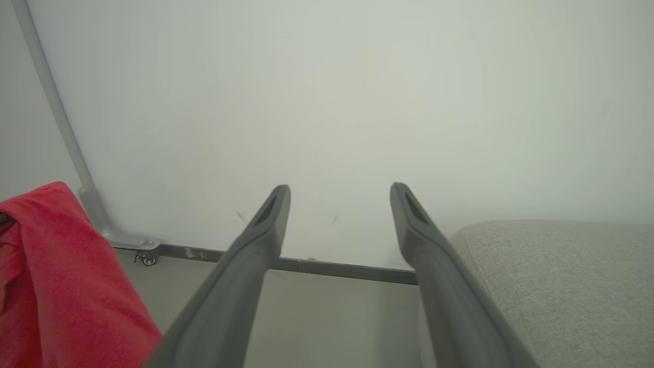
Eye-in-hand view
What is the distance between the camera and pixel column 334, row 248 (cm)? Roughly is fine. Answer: 74 cm
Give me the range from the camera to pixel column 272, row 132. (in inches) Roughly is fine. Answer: 24 in
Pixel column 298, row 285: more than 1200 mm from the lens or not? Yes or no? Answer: no
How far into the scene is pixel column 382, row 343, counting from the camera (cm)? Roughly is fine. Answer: 60 cm
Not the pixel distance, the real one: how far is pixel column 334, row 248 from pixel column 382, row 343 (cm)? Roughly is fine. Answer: 27 cm
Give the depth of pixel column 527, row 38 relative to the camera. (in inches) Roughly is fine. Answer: 17 in
